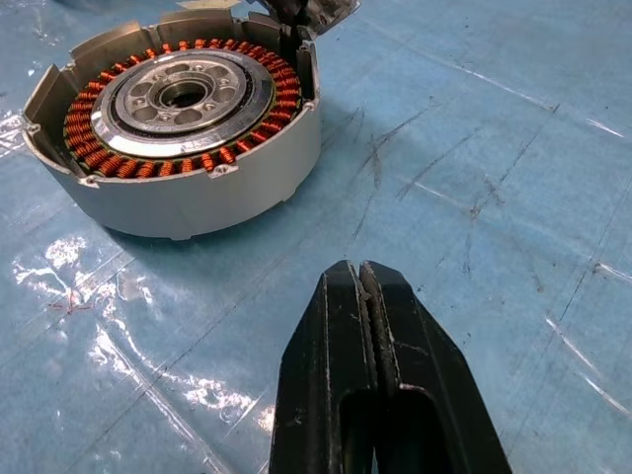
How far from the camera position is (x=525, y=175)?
0.460 ft

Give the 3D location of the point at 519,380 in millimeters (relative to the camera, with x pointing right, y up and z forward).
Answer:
(54, -36, 100)

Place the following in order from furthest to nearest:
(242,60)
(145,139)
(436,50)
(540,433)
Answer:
(436,50)
(242,60)
(145,139)
(540,433)

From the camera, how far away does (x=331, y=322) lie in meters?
0.07

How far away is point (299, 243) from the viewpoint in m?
0.13

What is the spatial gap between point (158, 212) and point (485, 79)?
15.0cm

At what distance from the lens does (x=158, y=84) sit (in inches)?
5.36

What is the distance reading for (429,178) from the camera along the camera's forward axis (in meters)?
0.14

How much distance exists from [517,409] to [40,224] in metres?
0.16

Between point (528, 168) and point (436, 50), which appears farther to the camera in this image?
point (436, 50)

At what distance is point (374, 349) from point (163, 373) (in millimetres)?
66

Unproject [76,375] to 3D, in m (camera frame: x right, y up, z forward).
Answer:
(-0.065, -0.037, 0.107)

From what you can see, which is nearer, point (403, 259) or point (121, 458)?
point (121, 458)

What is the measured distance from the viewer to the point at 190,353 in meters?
0.11

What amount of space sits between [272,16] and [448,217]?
9.8 centimetres

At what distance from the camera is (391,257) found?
0.403 feet

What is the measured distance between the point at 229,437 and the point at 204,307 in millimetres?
37

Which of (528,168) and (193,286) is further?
(528,168)

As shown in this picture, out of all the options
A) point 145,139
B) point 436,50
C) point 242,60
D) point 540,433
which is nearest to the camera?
point 540,433

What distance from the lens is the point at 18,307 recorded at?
0.12 meters

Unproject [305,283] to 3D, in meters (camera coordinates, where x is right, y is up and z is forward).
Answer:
(-0.002, -0.013, 0.119)

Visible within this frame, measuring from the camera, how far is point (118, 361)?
10.9 centimetres

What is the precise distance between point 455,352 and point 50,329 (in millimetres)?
113
